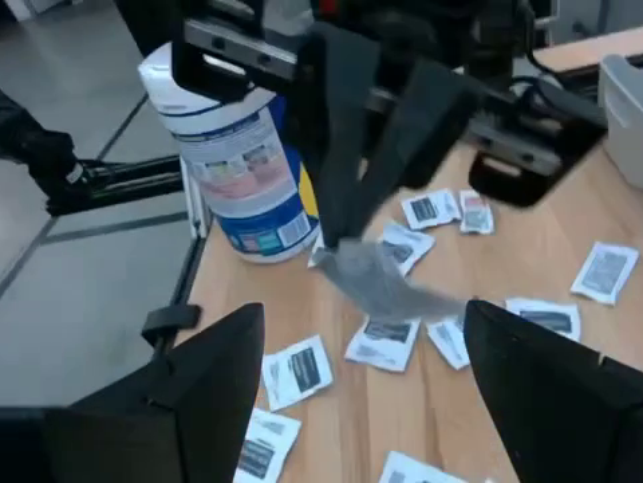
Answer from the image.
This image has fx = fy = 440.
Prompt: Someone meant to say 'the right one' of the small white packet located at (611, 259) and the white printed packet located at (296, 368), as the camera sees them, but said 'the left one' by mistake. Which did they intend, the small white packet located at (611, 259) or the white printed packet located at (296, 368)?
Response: The small white packet

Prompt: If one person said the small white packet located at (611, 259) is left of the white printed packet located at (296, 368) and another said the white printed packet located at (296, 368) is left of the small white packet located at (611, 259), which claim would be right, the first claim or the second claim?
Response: The second claim

